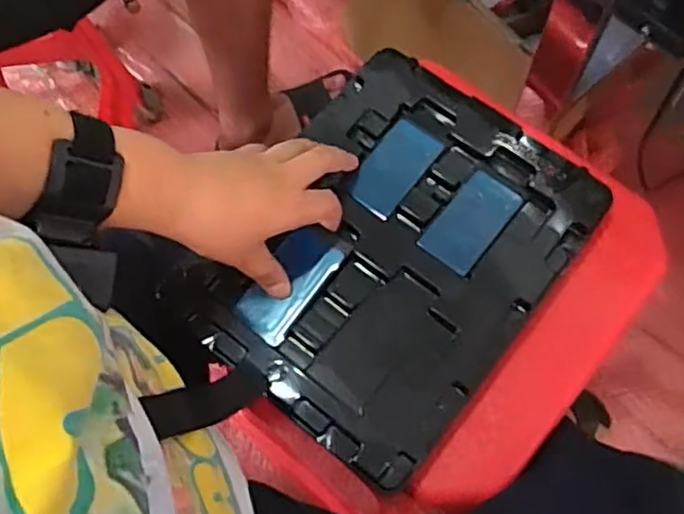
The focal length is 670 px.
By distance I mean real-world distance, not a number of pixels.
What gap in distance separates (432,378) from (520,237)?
0.402ft

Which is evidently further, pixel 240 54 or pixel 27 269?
pixel 240 54

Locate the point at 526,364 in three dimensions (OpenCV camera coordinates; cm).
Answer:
(13.6, 7.9, 49.6)

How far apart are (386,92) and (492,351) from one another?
217mm

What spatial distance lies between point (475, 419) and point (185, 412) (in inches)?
8.92

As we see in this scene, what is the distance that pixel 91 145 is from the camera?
0.34 meters

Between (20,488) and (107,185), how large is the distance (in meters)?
0.19

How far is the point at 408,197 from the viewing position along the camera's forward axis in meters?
0.50

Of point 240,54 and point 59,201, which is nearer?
point 59,201

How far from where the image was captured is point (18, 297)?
194mm

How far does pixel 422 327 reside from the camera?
47.1 cm

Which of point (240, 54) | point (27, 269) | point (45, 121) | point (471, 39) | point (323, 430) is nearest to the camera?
point (27, 269)

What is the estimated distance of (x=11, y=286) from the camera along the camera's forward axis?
0.19m

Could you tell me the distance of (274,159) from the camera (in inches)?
17.33

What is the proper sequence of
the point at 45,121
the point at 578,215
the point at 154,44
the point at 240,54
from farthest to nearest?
the point at 154,44 > the point at 240,54 > the point at 578,215 > the point at 45,121

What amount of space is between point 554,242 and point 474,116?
0.12 m

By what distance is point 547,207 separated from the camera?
49.7cm

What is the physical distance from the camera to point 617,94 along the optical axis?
97.0 centimetres

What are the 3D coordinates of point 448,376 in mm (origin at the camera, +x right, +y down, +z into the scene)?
(72, 81, 456)

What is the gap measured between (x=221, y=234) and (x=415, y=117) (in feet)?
0.67

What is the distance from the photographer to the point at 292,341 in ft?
1.54

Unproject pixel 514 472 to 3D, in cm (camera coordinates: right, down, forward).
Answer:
(11.9, 14.9, 46.3)

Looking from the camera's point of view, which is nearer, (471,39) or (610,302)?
(610,302)
